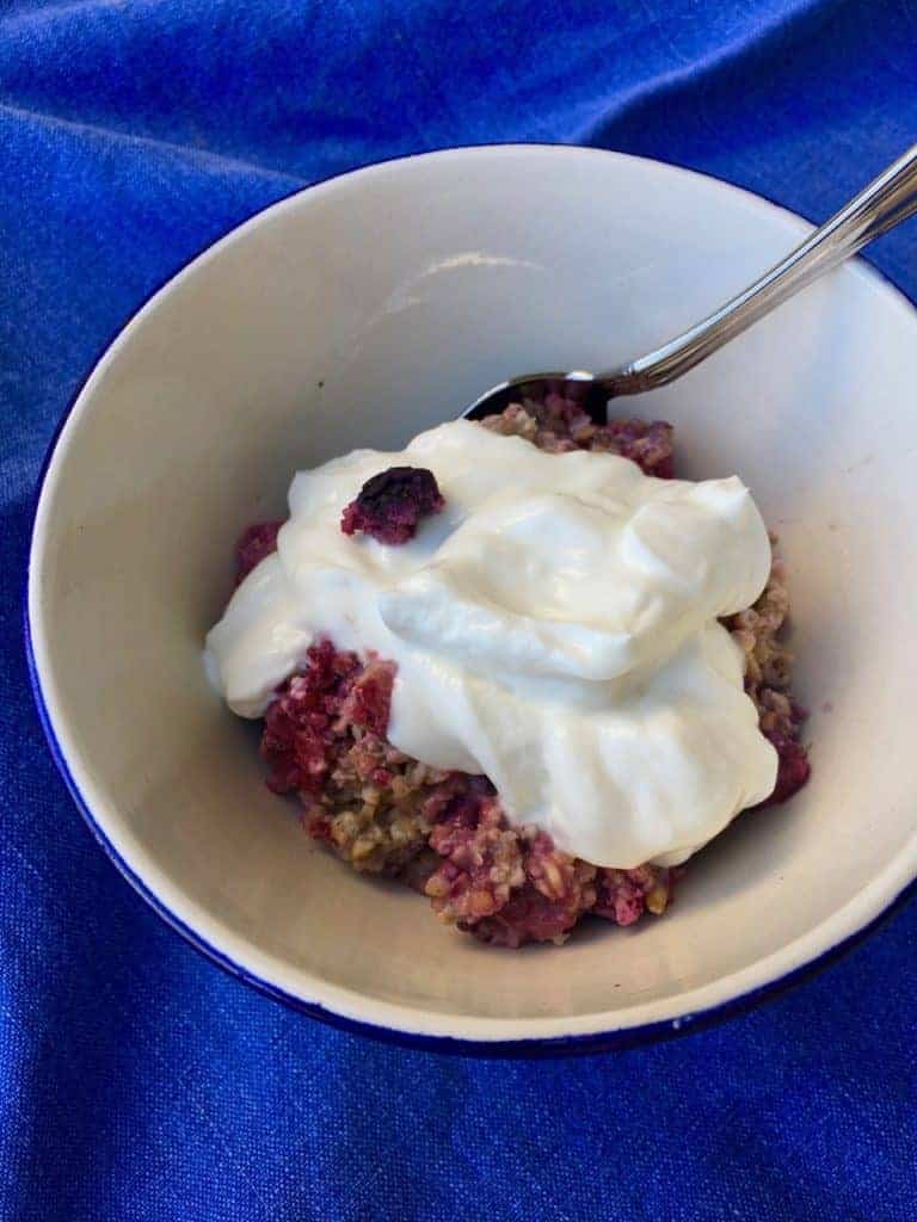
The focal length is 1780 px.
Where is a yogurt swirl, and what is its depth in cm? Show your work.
Pixel: (535, 635)
Endpoints: (281, 538), (774, 753)
Apparent size = √((774 − 281)² + (753 − 538)²) = 538 px
Actual size ≈ 8.2 cm
Depth = focal length × actual size / apparent size = 1780 × 8.2 / 538 = 27.1 cm
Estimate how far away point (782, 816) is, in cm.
27.8
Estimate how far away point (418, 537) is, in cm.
28.5
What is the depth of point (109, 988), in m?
0.29
